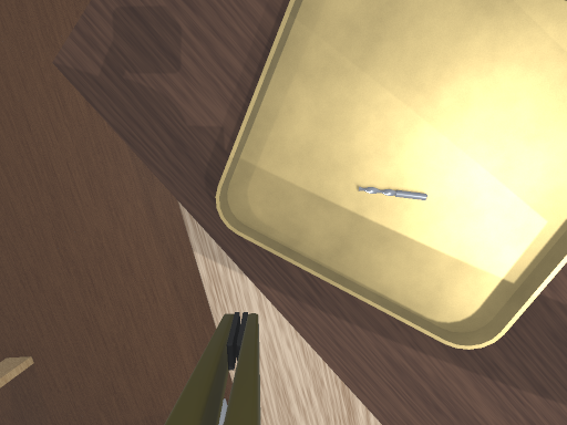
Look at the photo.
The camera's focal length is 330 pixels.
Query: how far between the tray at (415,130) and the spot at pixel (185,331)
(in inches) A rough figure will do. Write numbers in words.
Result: sixty-one inches
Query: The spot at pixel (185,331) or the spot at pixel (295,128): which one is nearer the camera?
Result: the spot at pixel (295,128)
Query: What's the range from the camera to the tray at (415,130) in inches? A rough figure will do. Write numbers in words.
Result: twelve inches
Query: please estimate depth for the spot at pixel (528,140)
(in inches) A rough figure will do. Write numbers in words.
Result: eleven inches
